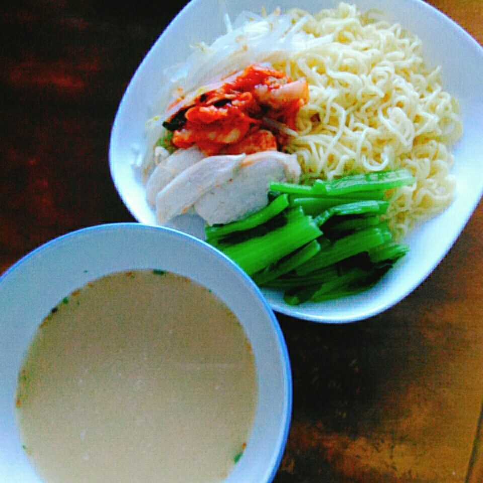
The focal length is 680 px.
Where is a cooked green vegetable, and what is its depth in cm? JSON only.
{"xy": [305, 243], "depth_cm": 40.0}
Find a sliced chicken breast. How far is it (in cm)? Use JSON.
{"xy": [225, 186], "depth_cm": 41.2}
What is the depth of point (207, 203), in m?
0.42
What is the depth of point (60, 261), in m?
0.37
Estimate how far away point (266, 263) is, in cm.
40.8
